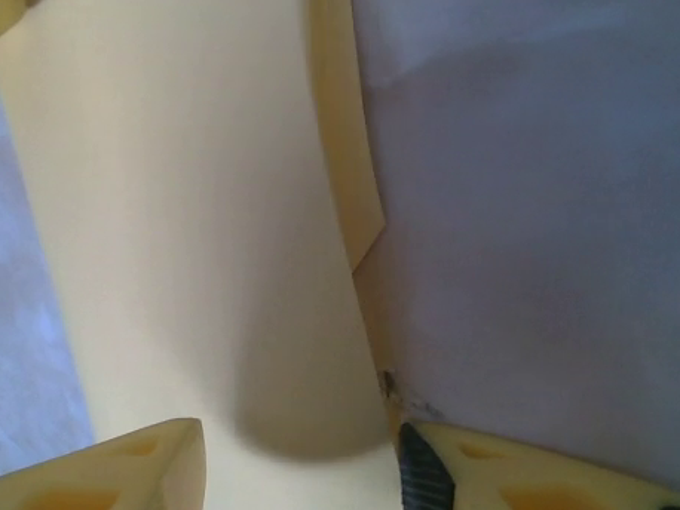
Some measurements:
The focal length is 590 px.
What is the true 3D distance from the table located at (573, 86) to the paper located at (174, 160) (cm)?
~6.7 centimetres
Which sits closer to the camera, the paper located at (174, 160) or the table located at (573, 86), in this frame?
The table is closer.
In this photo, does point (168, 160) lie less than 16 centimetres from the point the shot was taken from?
yes
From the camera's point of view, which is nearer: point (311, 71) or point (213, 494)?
The closer one is point (311, 71).
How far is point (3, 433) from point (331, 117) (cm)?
Roughly 19.4 centimetres.
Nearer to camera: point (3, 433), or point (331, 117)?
Point (331, 117), I think.
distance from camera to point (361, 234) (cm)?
Estimated at 8.4 centimetres.
